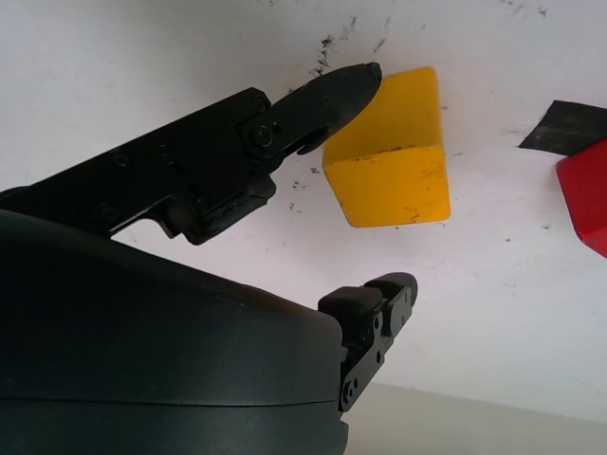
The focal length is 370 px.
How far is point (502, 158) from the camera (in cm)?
19.4
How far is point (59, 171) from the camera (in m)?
0.256
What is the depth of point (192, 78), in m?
0.180
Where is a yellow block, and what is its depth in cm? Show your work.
Location: (389, 161)
Opposite edges: (322, 156), (442, 143)
Apparent size = √((442 - 322)² + (156 - 143)²) = 121 px
Real size ≈ 4.5 cm
Distance = focal length × real size / apparent size = 370 × 4.5 / 121 = 13.8 cm
